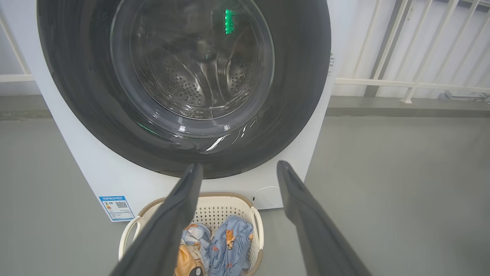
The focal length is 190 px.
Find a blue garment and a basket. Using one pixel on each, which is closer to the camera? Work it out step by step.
Blue garment: pixel (230, 243), depth ≈ 38.4 cm
Basket: pixel (220, 205), depth ≈ 44.7 cm
Compare the depths: 38.4 < 44.7
Closer to the camera: blue garment
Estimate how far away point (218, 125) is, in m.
0.393
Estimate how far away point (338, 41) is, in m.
0.306
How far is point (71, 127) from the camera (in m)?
0.353
